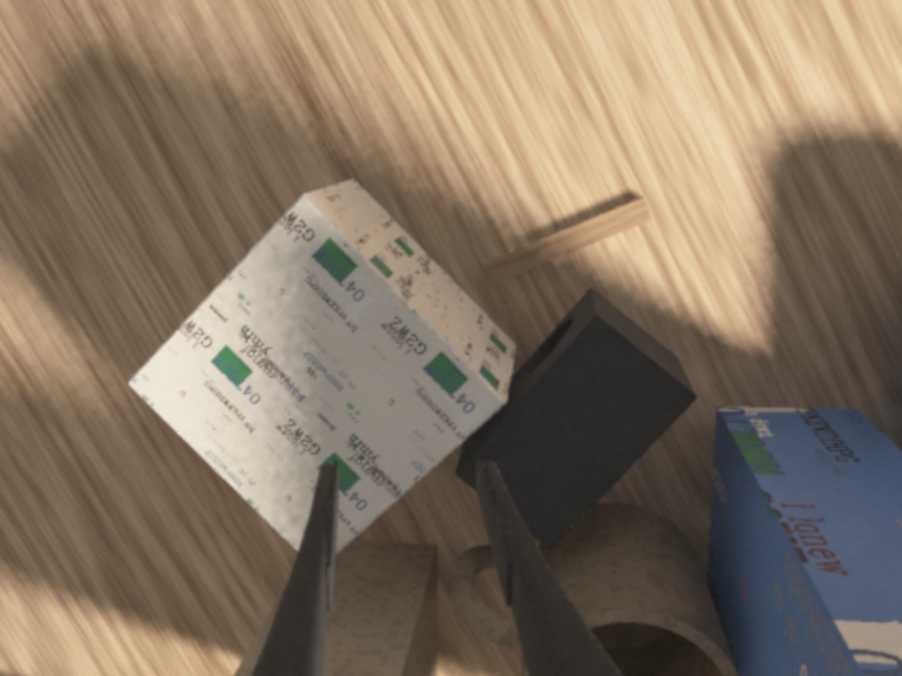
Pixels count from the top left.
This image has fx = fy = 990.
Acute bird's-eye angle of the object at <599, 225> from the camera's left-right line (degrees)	23°
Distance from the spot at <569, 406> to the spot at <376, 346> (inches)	2.9 inches
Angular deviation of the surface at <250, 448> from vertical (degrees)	90°
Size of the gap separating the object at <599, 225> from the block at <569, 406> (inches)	0.6 inches
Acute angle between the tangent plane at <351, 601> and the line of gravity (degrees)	0°
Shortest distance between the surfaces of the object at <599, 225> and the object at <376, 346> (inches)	0.4 inches
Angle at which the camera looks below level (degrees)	76°
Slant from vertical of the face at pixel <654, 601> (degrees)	0°
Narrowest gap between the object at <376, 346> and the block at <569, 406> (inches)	0.3 inches
